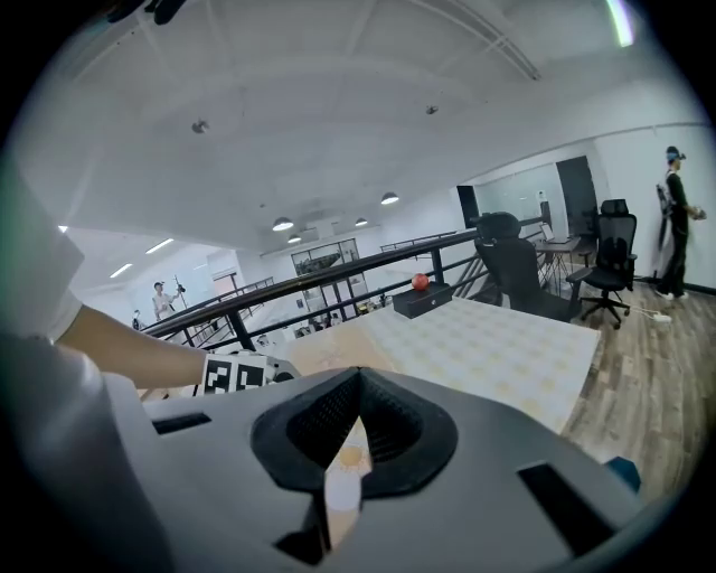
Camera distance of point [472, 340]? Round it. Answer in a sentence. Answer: Seen from the camera, point [472, 340] lies at a depth of 42 cm.
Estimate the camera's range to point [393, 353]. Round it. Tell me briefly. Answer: Looking through the camera, point [393, 353] is about 48 cm away.
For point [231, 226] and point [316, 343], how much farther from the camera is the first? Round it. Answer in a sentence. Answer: The camera's distance to point [231, 226] is greater than its distance to point [316, 343] by 291 cm.
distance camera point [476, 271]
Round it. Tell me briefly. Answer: The z-distance from the camera to point [476, 271] is 300 cm.
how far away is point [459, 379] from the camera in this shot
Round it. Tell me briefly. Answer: The photo places point [459, 379] at a depth of 31 cm.
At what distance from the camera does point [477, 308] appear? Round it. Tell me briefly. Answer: Measured from the camera, point [477, 308] is 58 cm away.
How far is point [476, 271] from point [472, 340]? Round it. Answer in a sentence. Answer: Measured in 3D, the distance from point [476, 271] to point [472, 340] is 328 cm.
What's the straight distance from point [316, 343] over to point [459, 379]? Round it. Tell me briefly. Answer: Straight-line distance, point [316, 343] to point [459, 379]: 55 cm.
